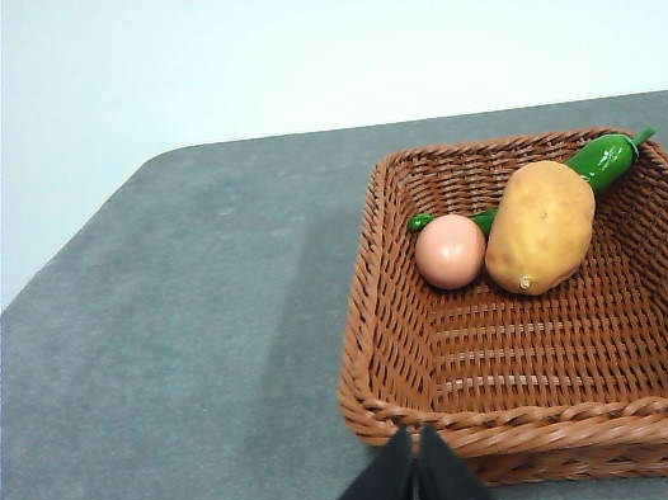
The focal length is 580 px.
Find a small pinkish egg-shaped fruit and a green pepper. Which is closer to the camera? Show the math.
Small pinkish egg-shaped fruit: at (451, 251), depth ≈ 33.6 cm
Green pepper: at (600, 157), depth ≈ 38.6 cm
Depths: 33.6 < 38.6
Closer to the camera: small pinkish egg-shaped fruit
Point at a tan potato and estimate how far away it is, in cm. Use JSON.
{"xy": [540, 229], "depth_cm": 31.0}
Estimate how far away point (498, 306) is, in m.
0.343
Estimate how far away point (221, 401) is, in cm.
31.2
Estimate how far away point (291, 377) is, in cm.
32.3
